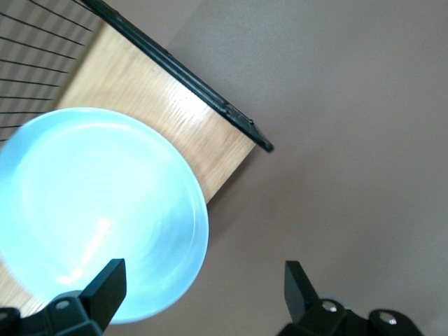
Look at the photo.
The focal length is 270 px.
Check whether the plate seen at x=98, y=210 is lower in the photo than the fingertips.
no
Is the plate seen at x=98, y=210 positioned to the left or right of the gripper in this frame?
left
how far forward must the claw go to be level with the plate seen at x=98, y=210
2.9 inches
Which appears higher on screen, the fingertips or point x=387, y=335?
the fingertips
